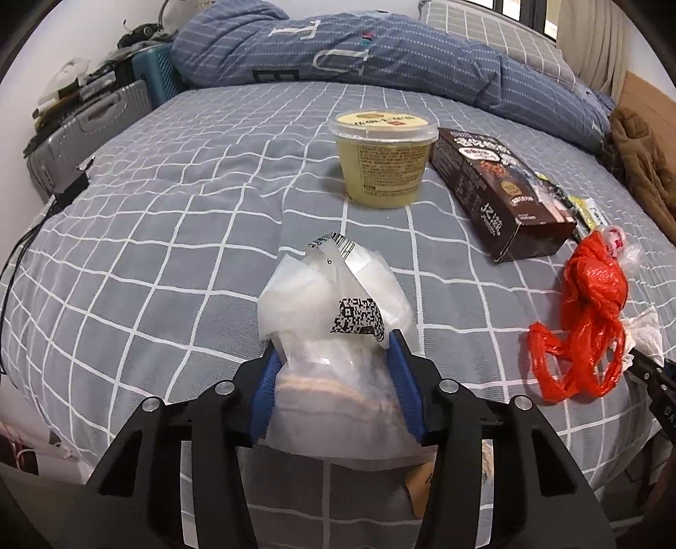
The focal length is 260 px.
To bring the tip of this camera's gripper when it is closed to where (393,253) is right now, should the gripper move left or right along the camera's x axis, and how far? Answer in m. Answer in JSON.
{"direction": "right", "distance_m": 0.039}

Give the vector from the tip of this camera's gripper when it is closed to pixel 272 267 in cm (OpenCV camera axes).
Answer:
(-3.8, -4.1, 2.6)

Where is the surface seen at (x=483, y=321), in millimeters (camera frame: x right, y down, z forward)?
(93, 27, 142)

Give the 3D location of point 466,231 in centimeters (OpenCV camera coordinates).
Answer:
(10.7, -3.8, 19.3)

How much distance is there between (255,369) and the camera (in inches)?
3.42

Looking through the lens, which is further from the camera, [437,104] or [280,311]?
[437,104]

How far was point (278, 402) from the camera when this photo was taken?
0.086 meters

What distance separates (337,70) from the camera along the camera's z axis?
566 millimetres

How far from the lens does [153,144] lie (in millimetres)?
331

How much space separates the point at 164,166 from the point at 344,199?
10.00 inches

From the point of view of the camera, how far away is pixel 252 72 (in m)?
0.594

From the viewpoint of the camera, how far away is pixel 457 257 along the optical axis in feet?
0.573

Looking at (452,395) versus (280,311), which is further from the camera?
(280,311)

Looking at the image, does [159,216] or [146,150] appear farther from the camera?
[146,150]

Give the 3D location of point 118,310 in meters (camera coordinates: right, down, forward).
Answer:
(-0.154, 0.023, 0.136)

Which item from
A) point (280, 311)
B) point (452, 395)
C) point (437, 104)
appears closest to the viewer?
point (452, 395)

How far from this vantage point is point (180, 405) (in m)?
0.069

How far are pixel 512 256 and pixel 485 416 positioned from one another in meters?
0.156

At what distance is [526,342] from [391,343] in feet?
0.340

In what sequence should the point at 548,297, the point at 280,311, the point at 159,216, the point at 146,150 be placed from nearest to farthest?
the point at 280,311
the point at 548,297
the point at 159,216
the point at 146,150

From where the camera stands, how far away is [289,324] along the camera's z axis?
101 millimetres

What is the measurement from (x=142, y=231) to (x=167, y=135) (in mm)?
317

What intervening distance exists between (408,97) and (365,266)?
2.056 ft

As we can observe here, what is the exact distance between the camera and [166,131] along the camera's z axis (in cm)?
37.6

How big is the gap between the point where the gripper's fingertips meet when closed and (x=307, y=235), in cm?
7.9

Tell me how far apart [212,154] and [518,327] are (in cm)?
35.5

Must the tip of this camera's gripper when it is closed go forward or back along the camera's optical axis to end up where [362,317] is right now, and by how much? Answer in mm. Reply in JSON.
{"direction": "back", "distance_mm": 31}
